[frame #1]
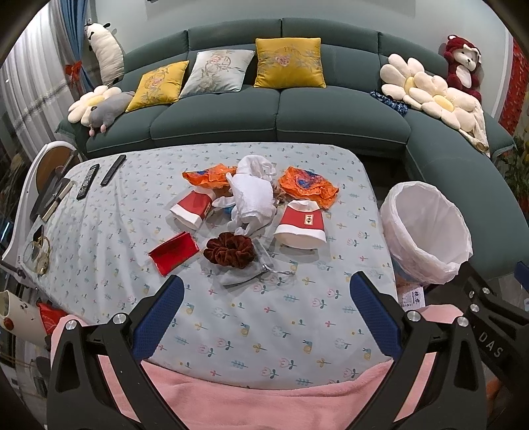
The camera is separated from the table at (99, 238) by 15.4 inches.
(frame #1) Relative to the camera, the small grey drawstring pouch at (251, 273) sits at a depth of 12.5 inches.
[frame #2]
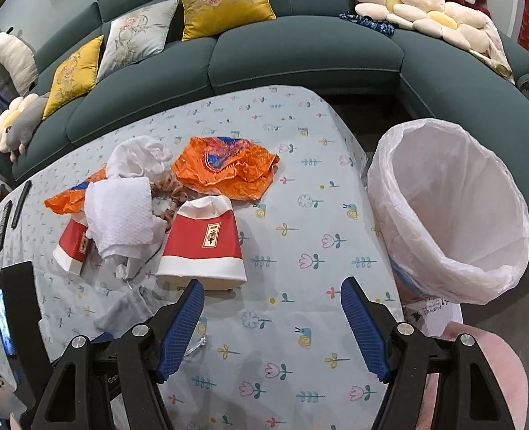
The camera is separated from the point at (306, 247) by 8.9 inches.
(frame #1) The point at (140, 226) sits 16.1 inches from the camera.
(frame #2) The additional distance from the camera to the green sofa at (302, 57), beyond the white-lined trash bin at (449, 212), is 11.3 inches.
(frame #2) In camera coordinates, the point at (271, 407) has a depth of 6.0 inches.
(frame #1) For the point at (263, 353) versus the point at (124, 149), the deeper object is the point at (124, 149).
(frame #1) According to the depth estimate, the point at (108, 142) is 38.2 inches from the camera.
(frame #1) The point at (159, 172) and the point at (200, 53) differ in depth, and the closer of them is the point at (159, 172).
